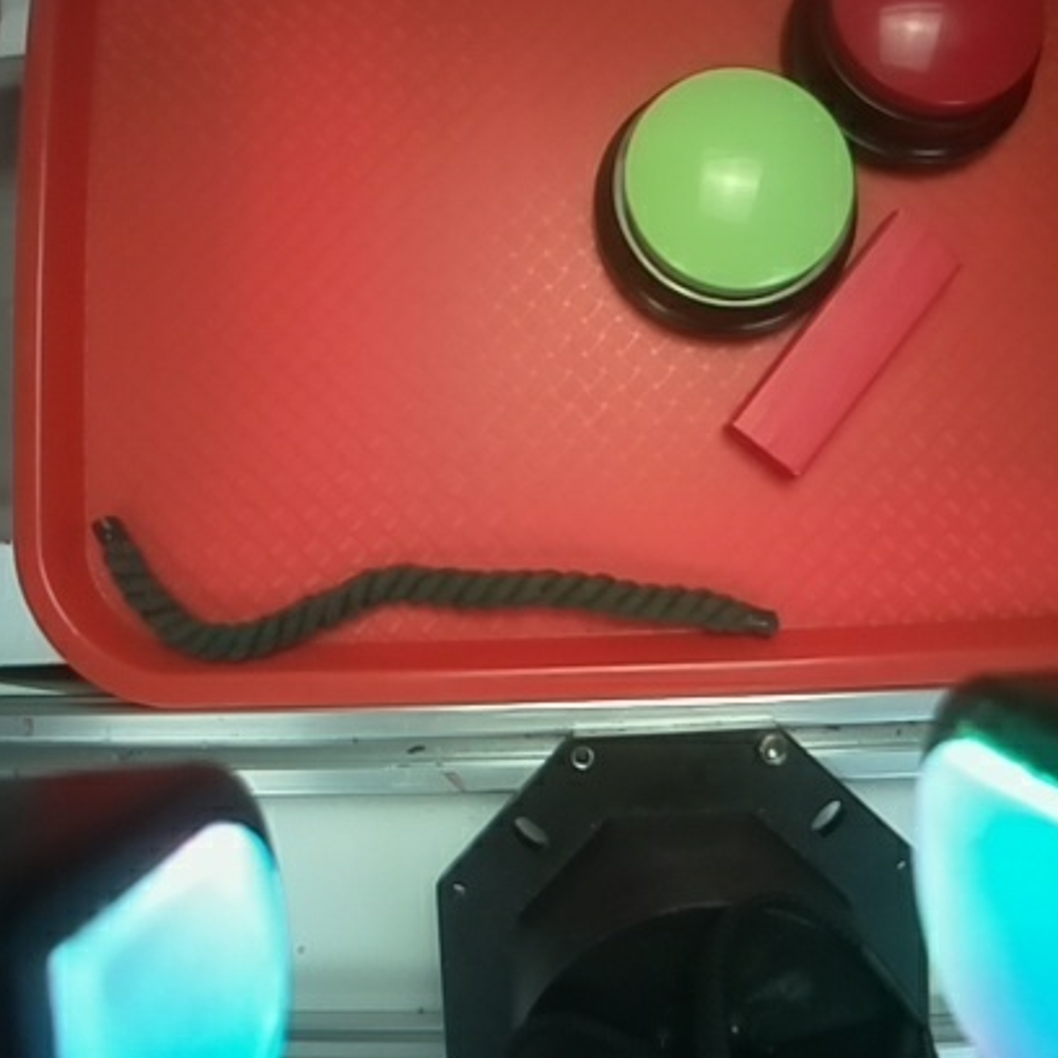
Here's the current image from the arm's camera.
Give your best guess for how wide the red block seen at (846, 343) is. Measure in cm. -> 3.0
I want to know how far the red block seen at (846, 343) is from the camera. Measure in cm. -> 29.2
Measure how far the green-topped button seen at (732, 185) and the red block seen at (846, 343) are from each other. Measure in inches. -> 2.6
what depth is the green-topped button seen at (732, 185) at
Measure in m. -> 0.272
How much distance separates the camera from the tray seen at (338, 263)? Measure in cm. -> 30.6
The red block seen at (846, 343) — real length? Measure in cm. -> 9.7
